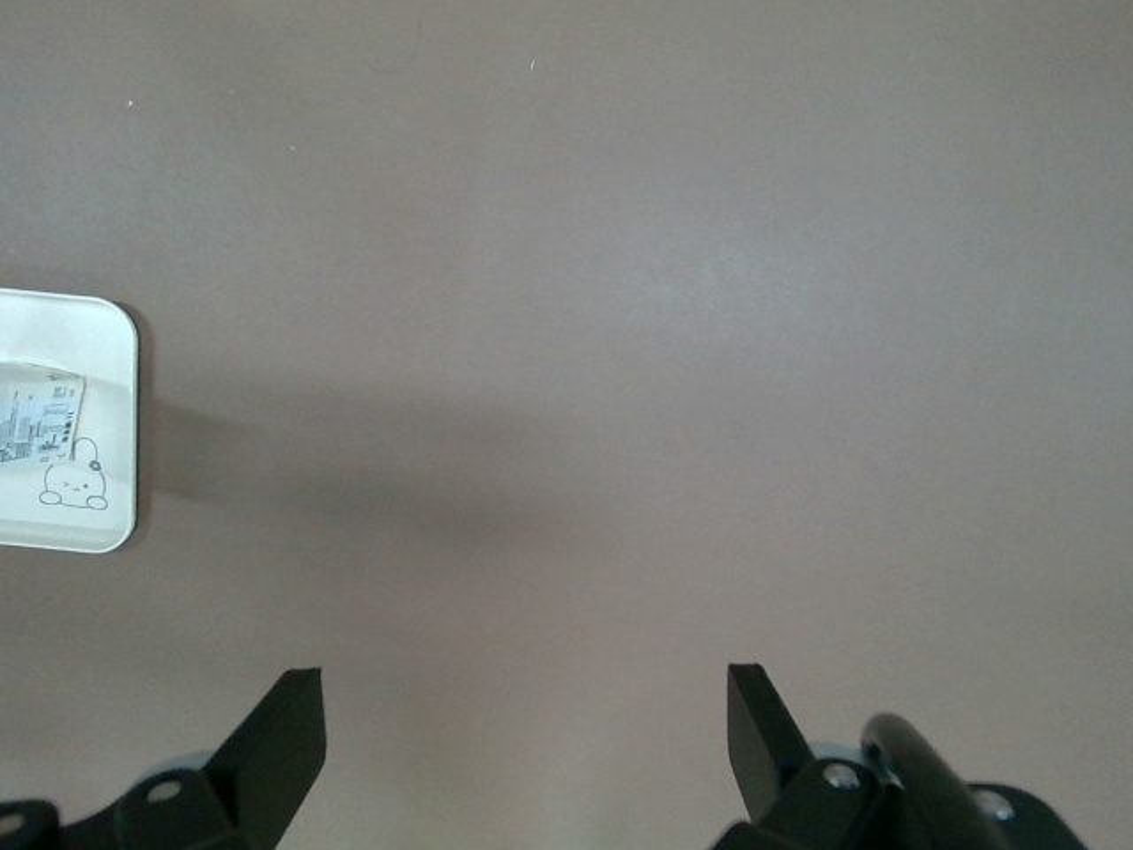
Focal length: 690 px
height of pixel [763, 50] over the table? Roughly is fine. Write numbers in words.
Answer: Zero centimetres.
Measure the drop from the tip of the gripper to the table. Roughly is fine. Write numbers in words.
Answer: Forty-two centimetres.
